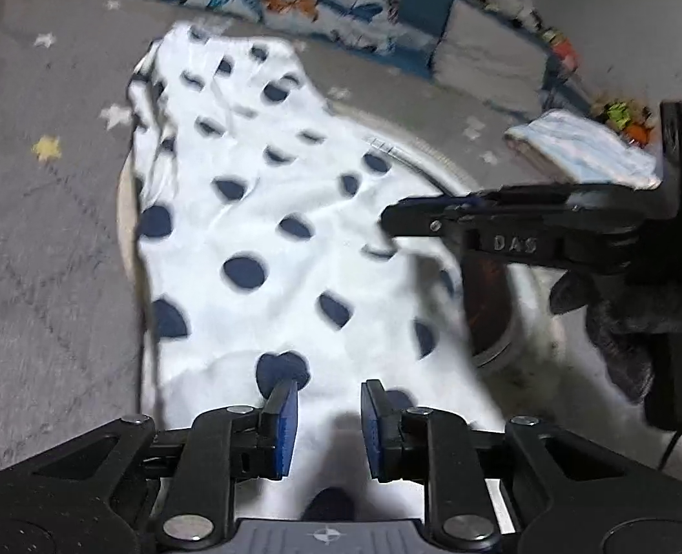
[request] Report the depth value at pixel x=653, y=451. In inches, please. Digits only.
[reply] 10.6
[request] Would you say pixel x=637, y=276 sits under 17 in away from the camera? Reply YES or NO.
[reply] YES.
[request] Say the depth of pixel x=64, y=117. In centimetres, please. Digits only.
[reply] 25.0
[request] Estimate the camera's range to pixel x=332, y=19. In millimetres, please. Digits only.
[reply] 1643
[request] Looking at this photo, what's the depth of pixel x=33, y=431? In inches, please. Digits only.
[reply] 5.3
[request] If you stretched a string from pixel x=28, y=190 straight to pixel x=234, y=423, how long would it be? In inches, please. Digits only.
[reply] 7.2
